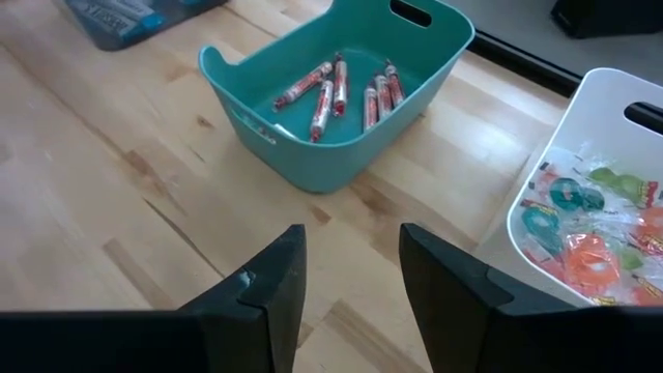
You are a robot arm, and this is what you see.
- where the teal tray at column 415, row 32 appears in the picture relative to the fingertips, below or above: Above.
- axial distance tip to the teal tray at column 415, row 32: 10.1 inches.
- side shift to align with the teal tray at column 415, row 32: 2.8 inches to the right.
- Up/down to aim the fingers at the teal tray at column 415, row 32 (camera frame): Up.
